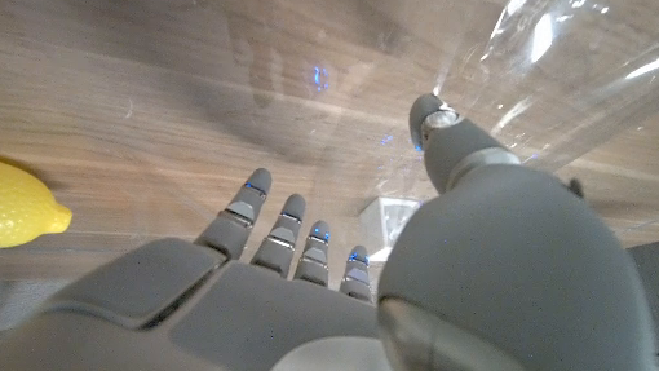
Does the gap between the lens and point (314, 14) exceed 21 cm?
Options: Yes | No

No

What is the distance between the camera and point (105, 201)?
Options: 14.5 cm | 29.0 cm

29.0 cm

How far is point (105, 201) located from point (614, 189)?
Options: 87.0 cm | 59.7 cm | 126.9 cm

59.7 cm

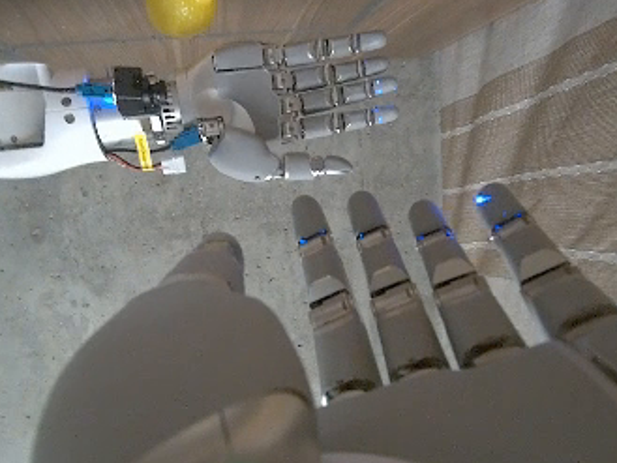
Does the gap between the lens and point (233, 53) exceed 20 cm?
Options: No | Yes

Yes

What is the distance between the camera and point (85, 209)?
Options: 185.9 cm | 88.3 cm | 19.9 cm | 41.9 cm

88.3 cm

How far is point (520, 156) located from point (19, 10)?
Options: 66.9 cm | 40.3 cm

66.9 cm

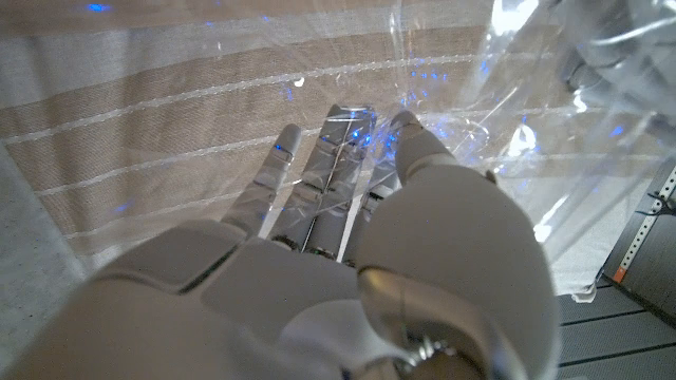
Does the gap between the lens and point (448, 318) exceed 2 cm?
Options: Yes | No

Yes

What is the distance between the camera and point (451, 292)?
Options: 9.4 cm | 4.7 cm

4.7 cm

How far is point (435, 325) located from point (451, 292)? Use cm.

0.7 cm

